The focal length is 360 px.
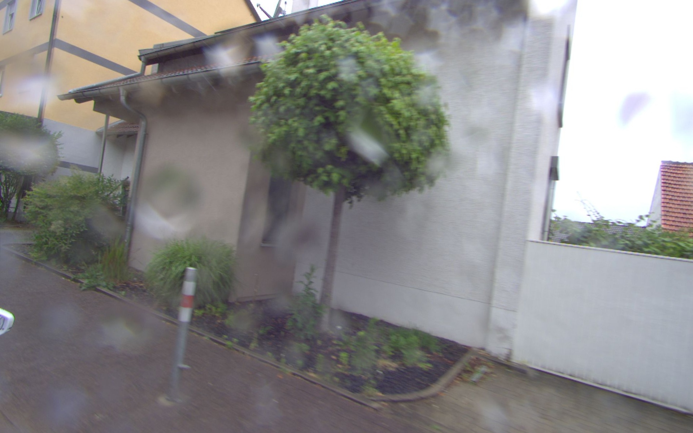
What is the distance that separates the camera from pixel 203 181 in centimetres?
627

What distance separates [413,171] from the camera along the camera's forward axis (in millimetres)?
4208

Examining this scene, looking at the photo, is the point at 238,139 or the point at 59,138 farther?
the point at 59,138

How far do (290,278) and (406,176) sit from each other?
3527 mm

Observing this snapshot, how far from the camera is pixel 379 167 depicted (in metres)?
3.89

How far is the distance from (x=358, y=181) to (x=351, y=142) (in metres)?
1.07

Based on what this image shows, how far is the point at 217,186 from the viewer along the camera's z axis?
604 centimetres

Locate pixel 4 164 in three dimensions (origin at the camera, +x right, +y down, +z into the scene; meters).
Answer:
(-9.78, -1.70, 10.14)

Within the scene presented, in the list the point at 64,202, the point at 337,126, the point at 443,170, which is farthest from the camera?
the point at 64,202

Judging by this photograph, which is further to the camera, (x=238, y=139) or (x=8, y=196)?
(x=8, y=196)

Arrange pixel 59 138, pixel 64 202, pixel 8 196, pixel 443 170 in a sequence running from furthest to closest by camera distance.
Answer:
pixel 59 138 > pixel 8 196 > pixel 64 202 > pixel 443 170

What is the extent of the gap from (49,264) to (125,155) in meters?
8.53

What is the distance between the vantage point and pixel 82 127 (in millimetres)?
12907

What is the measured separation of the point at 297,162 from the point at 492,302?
3336mm

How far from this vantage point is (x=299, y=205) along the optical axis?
6.85 meters

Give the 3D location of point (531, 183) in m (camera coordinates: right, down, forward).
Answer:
(2.47, -0.56, 4.79)

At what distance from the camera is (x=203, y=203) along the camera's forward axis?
6233 mm

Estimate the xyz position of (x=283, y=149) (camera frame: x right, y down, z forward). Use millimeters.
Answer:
(-710, -810, 3922)

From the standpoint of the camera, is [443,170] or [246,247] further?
[246,247]

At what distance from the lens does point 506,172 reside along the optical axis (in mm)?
5113

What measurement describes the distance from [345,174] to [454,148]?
2.36 metres

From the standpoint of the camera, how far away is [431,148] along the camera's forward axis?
440cm

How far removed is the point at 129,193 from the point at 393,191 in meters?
6.05
